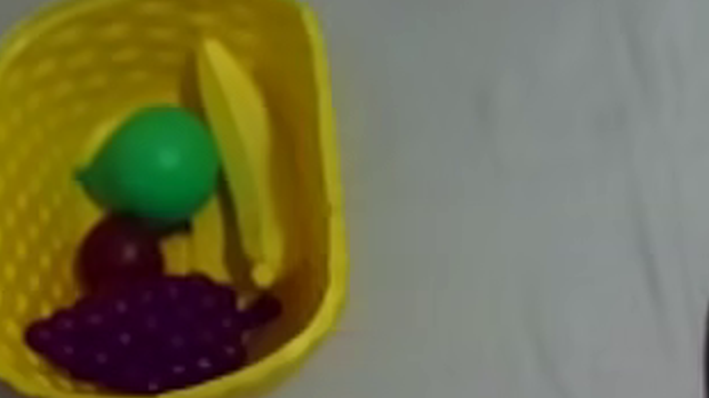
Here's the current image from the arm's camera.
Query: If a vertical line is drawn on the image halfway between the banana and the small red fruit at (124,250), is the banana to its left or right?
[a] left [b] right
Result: [b]
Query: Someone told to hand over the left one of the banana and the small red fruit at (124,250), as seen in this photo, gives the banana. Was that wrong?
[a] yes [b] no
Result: [a]
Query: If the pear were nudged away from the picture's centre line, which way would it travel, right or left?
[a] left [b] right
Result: [a]
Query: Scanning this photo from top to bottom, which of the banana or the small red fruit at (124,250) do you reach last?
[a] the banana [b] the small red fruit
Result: [b]
